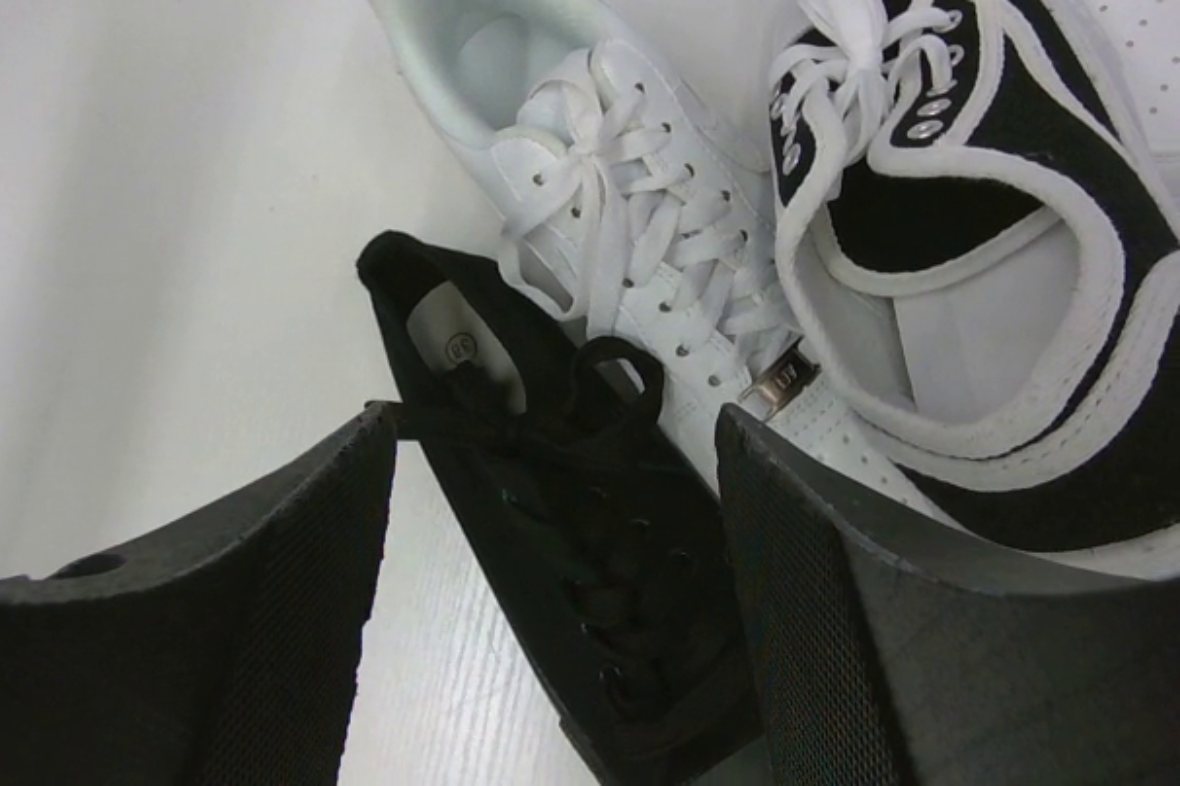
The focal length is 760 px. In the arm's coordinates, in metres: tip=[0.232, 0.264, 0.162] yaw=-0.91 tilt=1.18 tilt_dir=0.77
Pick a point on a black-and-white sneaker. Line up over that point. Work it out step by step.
Black-and-white sneaker: pixel (982, 261)
Where the gripper would land: (631, 473)
Error right in the picture ≈ 0.101 m
Error up in the picture ≈ 0.049 m
Picture right, in the arm's axes = (cos(yaw), sin(yaw)) = (cos(-0.91), sin(-0.91)) = (0.614, -0.790)
Picture up, in the arm's axes = (-sin(yaw), cos(yaw)) = (0.790, 0.614)
Move = error right × picture right + error up × picture up = 0.101 × (0.614, -0.790) + 0.049 × (0.790, 0.614) = (0.101, -0.050) m
New position = tip + move = (0.232, 0.264) + (0.101, -0.050) = (0.333, 0.214) m
Length of the move = √(0.101² + (-0.050)²) = 0.113 m
Already lined up (within 0.02 m)? 0.113 ≥ 0.02, so no
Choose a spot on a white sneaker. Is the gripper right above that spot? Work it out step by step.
White sneaker: pixel (614, 178)
Where the gripper would land: (631, 473)
Error right in the picture ≈ 0.007 m (as if seen from straight overhead; perspective puts the point's pixel left of the landing spot)
Error up in the picture ≈ 0.078 m
Picture right, in the arm's axes = (cos(yaw), sin(yaw)) = (cos(-0.91), sin(-0.91)) = (0.614, -0.790)
Picture up, in the arm's axes = (-sin(yaw), cos(yaw)) = (0.790, 0.614)
Move = error right × picture right + error up × picture up = 0.007 × (0.614, -0.790) + 0.078 × (0.790, 0.614) = (0.066, 0.042) m
New position = tip + move = (0.232, 0.264) + (0.066, 0.042) = (0.298, 0.306) m
Length of the move = √(0.066² + 0.042²) = 0.078 m
Lined up (within 0.02 m)? 0.078 ≥ 0.02, so no
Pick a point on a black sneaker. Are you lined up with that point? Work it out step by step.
Black sneaker: pixel (592, 528)
Where the gripper would land: (631, 473)
Error right in the picture ≈ -0.011 m
Error up in the picture ≈ -0.016 m
Picture right, in the arm's axes = (cos(yaw), sin(yaw)) = (cos(-0.91), sin(-0.91)) = (0.614, -0.790)
Picture up, in the arm's axes = (-sin(yaw), cos(yaw)) = (0.790, 0.614)
Move = error right × picture right + error up × picture up = -0.011 × (0.614, -0.790) + (-0.016) × (0.790, 0.614) = (-0.019, -0.001) m
New position = tip + move = (0.232, 0.264) + (-0.019, -0.001) = (0.213, 0.263) m
Length of the move = √((-0.019)² + (-0.001)²) = 0.019 m
Lined up (within 0.02 m)? 0.019 < 0.02, so yes
